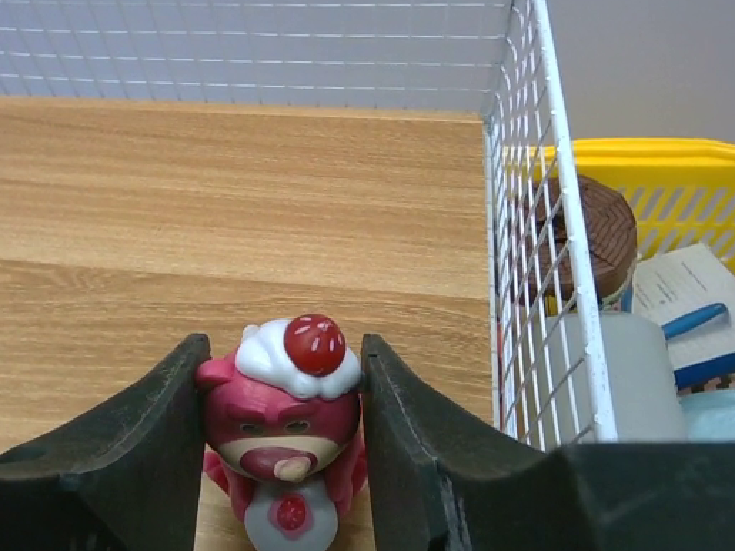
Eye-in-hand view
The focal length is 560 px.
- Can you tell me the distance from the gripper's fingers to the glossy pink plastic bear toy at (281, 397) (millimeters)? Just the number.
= 35
